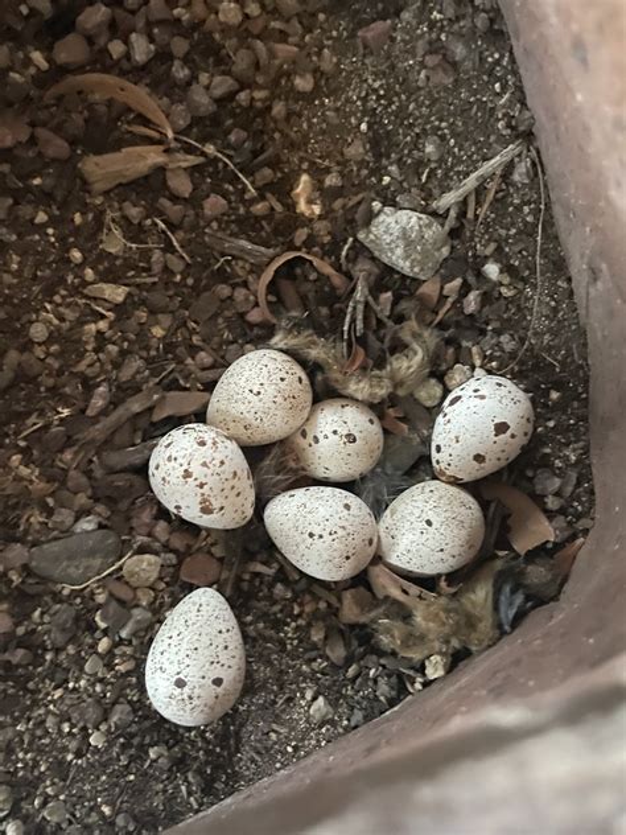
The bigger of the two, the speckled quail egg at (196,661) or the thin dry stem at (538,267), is the thin dry stem.
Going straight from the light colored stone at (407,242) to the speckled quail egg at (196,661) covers 112 mm.
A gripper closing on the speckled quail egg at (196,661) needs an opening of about 21 mm.
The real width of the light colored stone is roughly 15 mm.
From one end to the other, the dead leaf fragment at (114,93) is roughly 28 mm.
